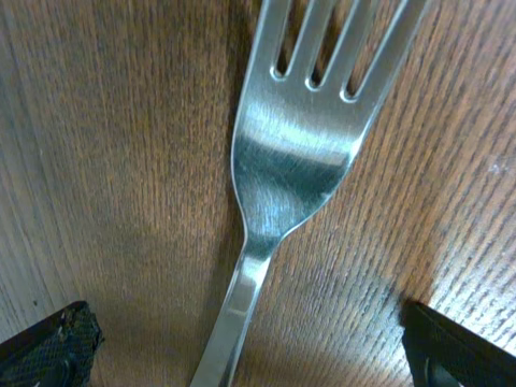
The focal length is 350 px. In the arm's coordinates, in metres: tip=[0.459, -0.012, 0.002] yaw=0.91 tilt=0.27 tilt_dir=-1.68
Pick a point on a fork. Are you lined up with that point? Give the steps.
Fork: pixel (302, 123)
Going straight down, the gripper lands at: (253, 300)
Offset right in the image ~ 0.009 m
Offset up in the image ~ 0.054 m
Image right, in the arm's axes = (cos(yaw), sin(yaw)) = (cos(0.91), sin(0.91)) = (0.614, 0.790)
Image up, in the arm's axes = (-sin(yaw), cos(yaw)) = (-0.790, 0.614)
Move = offset right * image right + offset up * image up = 0.009 * (0.614, 0.790) + 0.054 * (-0.790, 0.614) = (-0.037, 0.040) m
Goal = tip + move = (0.459, -0.012) + (-0.037, 0.040) = (0.422, 0.028) m
Distance to move = sqrt((-0.037)**2 + 0.040**2) = 0.054 m
Lined up (within 0.02 m)? 0.054 >= 0.02, so no
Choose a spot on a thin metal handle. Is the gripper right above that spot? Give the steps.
Thin metal handle: pixel (228, 321)
Going straight down, the gripper lands at: (253, 300)
Offset right in the image ~ -0.008 m
Offset up in the image ~ -0.011 m
Image right, in the arm's axes = (cos(yaw), sin(yaw)) = (cos(0.91), sin(0.91)) = (0.614, 0.790)
Image up, in the arm's axes = (-sin(yaw), cos(yaw)) = (-0.790, 0.614)
Move = offset right * image right + offset up * image up = -0.008 * (0.614, 0.790) + (-0.011) * (-0.790, 0.614) = (0.004, -0.013) m
Goal = tip + move = (0.459, -0.012) + (0.004, -0.013) = (0.463, -0.025) m
Distance to move = sqrt(0.004**2 + (-0.013)**2) = 0.014 m
Lined up (within 0.02 m)? 0.014 < 0.02, so yes
